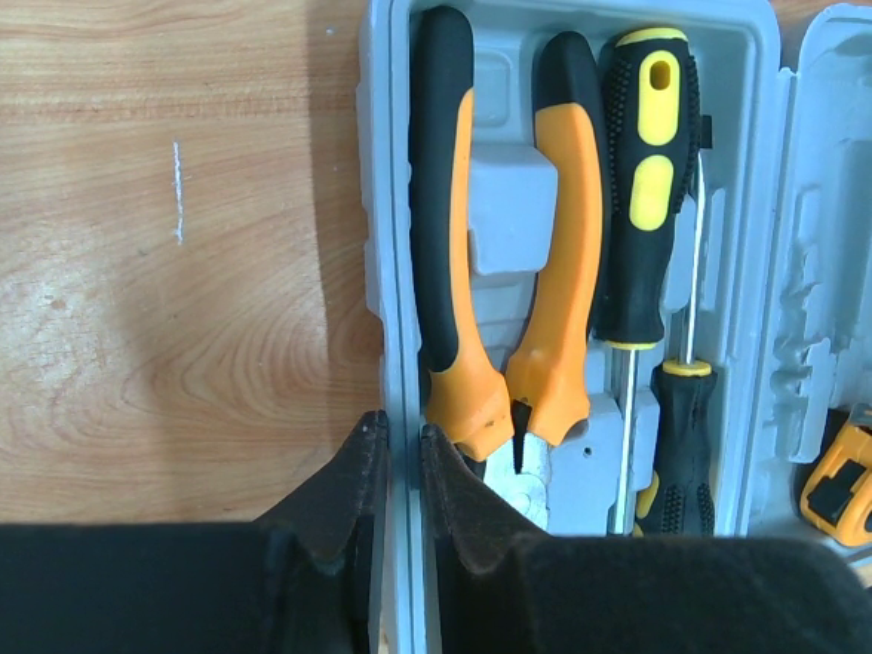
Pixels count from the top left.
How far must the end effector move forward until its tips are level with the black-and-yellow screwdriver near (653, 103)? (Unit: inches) ~2.5 in
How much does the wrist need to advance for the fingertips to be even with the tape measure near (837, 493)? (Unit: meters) ~0.024 m
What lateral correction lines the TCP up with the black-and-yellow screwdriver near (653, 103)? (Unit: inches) Right by 2.4 in
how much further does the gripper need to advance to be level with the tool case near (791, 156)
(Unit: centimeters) ~7.7 cm
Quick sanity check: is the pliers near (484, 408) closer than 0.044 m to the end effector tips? Yes
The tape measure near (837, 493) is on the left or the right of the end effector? Right
